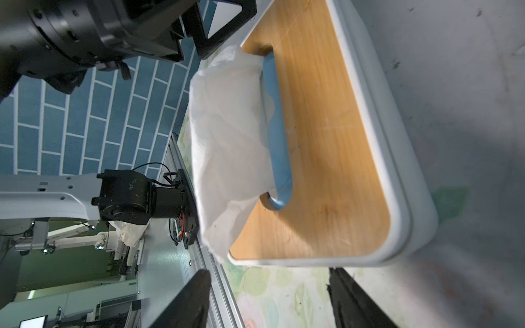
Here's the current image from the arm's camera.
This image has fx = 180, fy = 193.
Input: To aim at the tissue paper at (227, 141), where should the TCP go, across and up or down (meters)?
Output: left 0.022 / up 0.054
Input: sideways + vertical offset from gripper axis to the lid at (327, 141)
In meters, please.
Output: right 0.030 / up 0.058
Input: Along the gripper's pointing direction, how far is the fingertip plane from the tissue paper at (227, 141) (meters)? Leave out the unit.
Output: 0.039
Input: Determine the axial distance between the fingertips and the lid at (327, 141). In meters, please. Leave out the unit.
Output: 0.026
